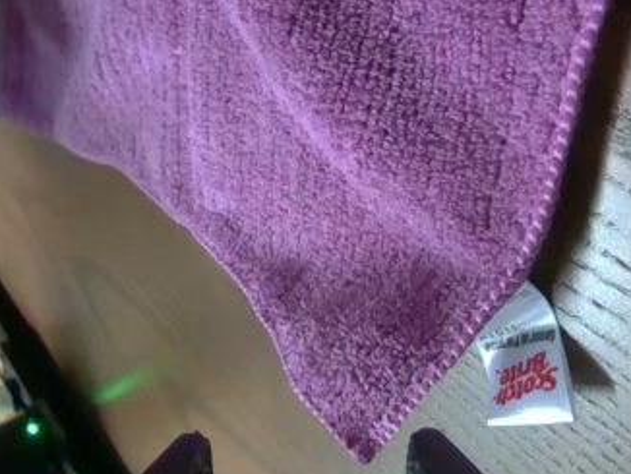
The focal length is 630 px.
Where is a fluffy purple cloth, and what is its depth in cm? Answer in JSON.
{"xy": [310, 59], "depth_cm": 14.4}
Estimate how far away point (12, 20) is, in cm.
29.9
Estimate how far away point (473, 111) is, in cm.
12.7
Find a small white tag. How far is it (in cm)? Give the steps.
Position in the image: (521, 337)
Endpoints: (485, 361), (562, 350)
Size in pixels = √((562 − 485)² + (361 − 350)²) = 78 px
True size ≈ 1.8 cm
Depth = focal length × true size / size in pixels = 630 × 1.8 / 78 = 14.5 cm
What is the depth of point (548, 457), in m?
0.145
